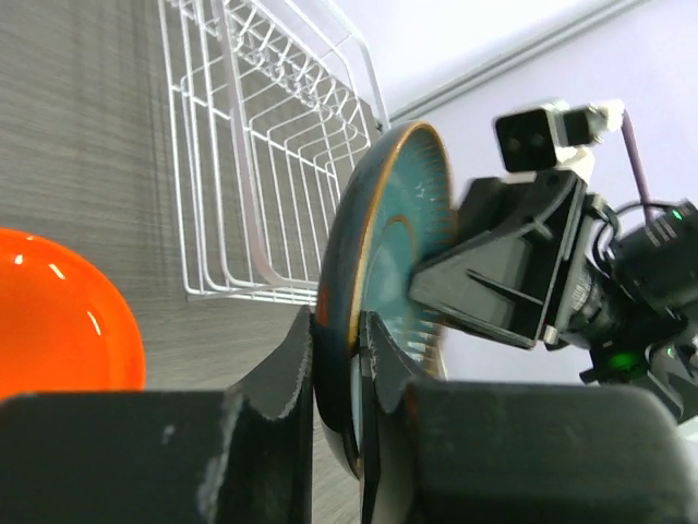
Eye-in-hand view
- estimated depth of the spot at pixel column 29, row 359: 23.6 centimeters
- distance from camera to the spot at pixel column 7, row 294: 23.6 centimeters
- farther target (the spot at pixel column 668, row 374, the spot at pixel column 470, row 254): the spot at pixel column 668, row 374
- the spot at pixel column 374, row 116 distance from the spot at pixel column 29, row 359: 81.8 centimeters
